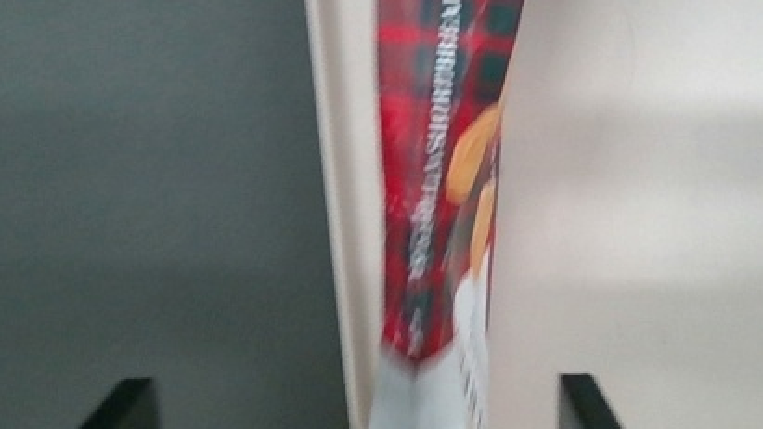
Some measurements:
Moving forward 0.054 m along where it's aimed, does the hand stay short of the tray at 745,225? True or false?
True
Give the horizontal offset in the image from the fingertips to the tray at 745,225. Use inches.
Right 5.9 in
